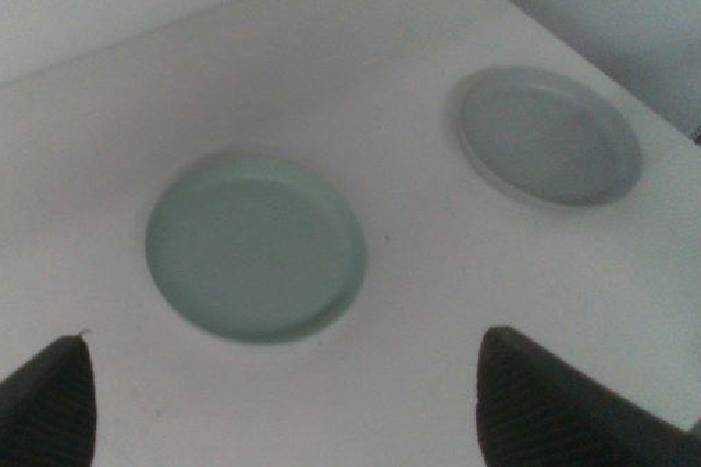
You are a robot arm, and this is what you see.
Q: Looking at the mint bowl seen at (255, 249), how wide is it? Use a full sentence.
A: The true width of the mint bowl seen at (255, 249) is 18.3 cm.
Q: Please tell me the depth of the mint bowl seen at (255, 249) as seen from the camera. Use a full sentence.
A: The mint bowl seen at (255, 249) appears at a camera distance of 53.5 cm.
